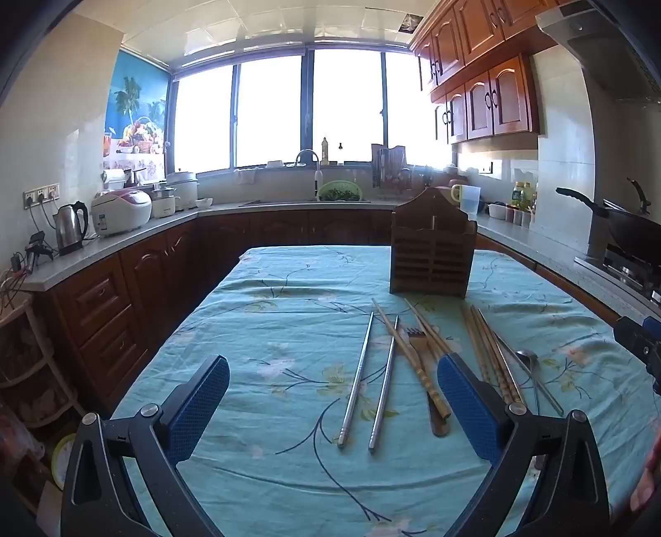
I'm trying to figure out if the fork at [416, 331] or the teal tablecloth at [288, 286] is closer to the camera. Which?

the fork

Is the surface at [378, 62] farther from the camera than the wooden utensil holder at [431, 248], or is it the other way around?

the surface at [378, 62]

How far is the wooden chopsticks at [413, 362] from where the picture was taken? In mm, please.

306 millimeters

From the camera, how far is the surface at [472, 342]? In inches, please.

13.2 inches

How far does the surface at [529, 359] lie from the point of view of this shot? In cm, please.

27.0 centimeters

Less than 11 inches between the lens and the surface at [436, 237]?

no

